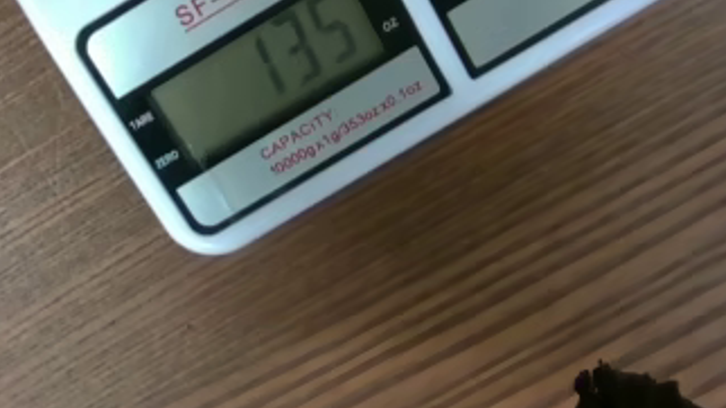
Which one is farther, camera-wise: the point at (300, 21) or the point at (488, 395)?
the point at (488, 395)
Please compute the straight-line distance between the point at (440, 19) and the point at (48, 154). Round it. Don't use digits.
ten centimetres
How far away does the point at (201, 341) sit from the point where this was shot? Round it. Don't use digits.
nineteen centimetres
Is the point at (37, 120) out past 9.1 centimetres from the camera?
yes
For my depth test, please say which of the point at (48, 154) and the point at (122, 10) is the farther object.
the point at (48, 154)
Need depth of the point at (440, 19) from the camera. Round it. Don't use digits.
seventeen centimetres
